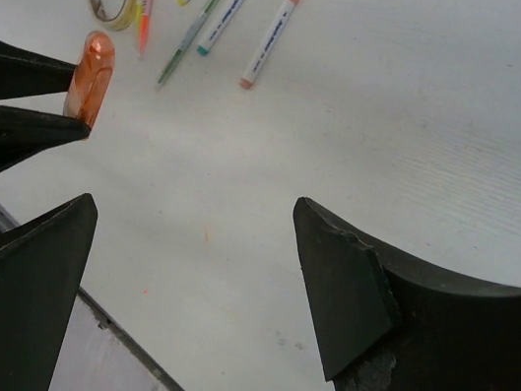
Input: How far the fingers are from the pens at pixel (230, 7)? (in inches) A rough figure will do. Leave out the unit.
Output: 12
